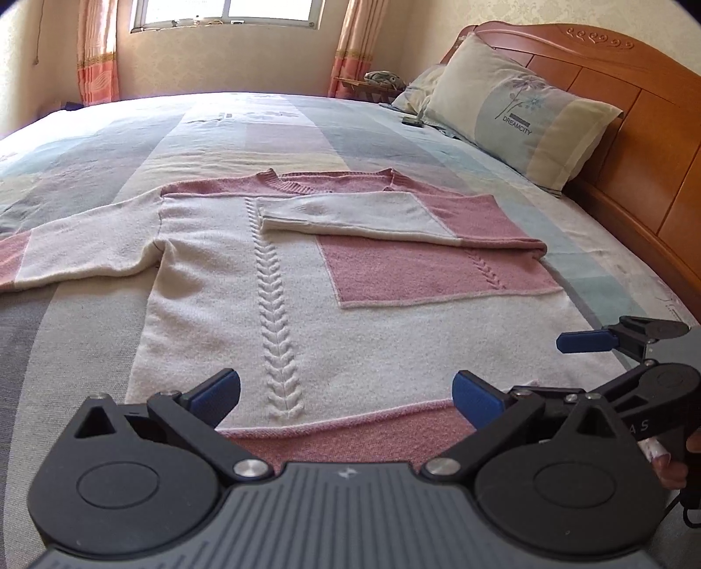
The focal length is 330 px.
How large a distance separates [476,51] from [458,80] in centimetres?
14.7

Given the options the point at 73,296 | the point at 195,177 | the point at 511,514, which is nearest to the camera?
the point at 511,514

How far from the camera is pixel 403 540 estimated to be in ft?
0.130

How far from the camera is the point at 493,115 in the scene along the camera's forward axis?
32.15 inches

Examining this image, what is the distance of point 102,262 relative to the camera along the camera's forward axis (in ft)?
0.761

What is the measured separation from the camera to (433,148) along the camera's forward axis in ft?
2.519

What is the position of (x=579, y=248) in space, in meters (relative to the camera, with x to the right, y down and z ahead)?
(0.433, -0.088, 0.495)

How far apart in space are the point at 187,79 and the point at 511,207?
234.7 cm

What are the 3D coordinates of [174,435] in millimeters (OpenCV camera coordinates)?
(-46, 37, 71)

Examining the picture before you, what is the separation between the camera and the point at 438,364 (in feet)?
0.760

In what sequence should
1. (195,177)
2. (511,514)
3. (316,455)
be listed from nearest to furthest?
(511,514) < (316,455) < (195,177)

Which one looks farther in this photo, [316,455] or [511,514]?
[316,455]

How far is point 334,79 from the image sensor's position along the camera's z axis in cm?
200.3

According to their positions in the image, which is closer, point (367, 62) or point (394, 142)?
point (394, 142)

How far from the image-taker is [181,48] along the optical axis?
158.8 cm

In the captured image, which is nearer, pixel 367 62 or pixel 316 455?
pixel 316 455

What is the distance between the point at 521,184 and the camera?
70.9 cm

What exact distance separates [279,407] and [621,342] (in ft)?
0.861

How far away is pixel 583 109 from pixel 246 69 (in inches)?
85.83

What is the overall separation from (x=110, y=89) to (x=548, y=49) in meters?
2.520

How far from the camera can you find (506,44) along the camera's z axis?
3.338 feet

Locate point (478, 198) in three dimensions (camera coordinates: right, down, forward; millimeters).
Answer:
(210, -155, 481)

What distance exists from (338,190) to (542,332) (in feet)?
1.048
